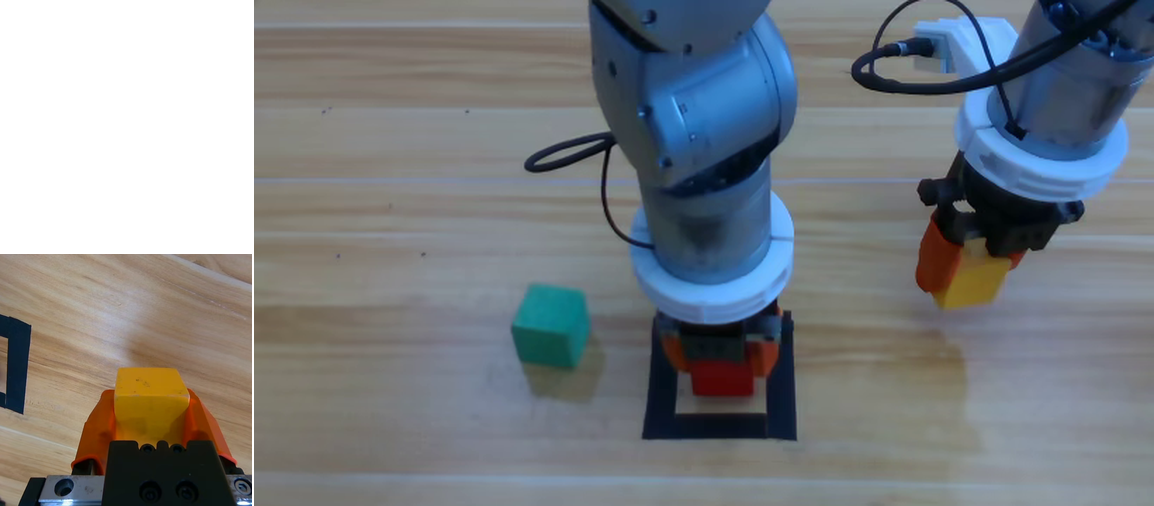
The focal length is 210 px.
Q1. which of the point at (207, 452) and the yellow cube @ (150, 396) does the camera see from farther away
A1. The yellow cube @ (150, 396).

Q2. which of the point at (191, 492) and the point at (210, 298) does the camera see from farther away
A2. The point at (210, 298).

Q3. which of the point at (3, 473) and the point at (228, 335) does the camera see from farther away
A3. The point at (3, 473).

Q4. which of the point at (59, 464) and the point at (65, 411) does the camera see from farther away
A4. The point at (59, 464).

